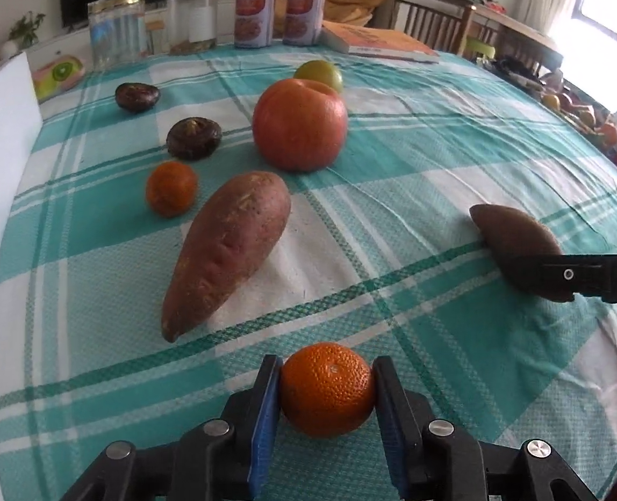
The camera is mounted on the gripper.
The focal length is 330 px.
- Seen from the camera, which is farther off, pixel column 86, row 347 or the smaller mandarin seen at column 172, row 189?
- the smaller mandarin seen at column 172, row 189
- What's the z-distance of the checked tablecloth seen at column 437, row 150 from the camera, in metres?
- roughly 0.277 metres
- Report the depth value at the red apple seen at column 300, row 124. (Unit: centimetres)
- roughly 19.3 centimetres
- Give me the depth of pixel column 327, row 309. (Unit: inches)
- roughly 6.0 inches
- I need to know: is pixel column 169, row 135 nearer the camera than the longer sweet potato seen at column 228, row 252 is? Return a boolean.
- false
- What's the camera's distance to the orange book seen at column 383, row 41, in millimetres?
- roughly 504 millimetres
